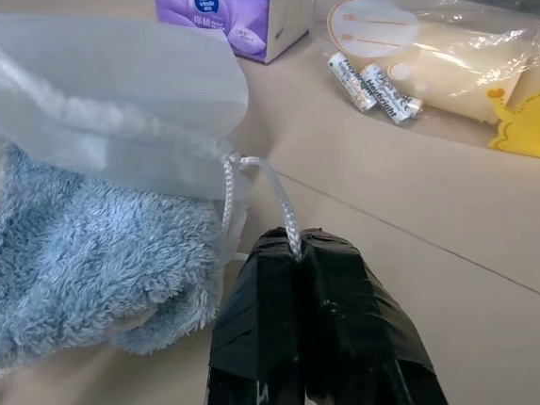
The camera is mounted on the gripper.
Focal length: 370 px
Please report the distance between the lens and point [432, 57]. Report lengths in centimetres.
~24.2 centimetres.
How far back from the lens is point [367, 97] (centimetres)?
~26.4 centimetres.
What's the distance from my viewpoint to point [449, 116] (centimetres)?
~27.1 centimetres.
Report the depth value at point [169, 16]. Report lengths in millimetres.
~317 millimetres.
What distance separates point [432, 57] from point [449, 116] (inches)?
~1.9 inches.
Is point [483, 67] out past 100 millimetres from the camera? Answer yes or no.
Yes.
